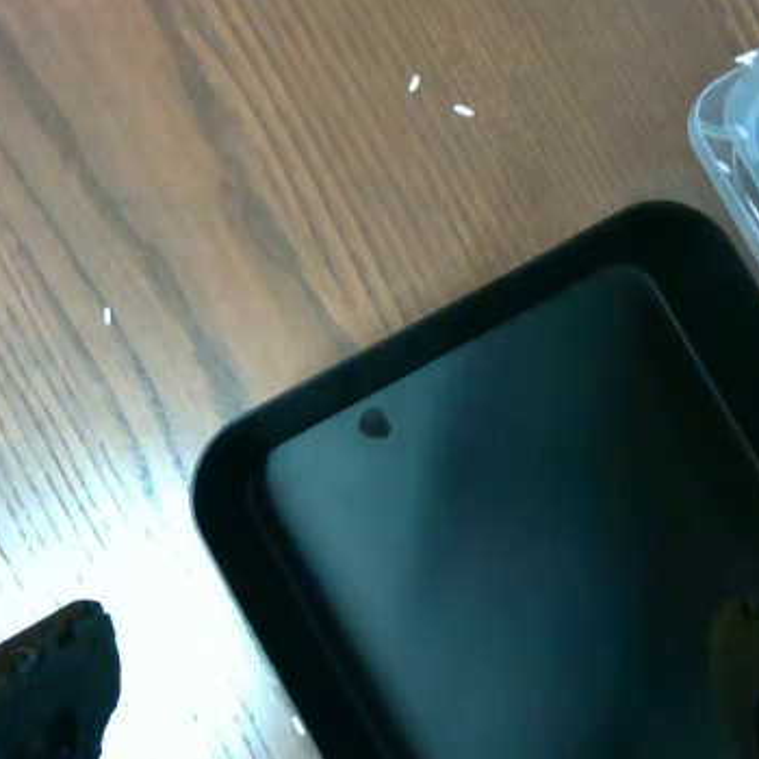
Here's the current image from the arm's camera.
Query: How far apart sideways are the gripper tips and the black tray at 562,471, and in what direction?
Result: The TCP must translate sideways to align with the black tray at 562,471, by 55 mm right.
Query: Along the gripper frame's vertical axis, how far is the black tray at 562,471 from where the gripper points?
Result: In the gripper's own frame, the vertical correction needed to align with the black tray at 562,471 is 67 mm down.
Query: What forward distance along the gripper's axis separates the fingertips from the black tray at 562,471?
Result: The remaining forward travel before the fingers are even with the black tray at 562,471 is 146 mm.
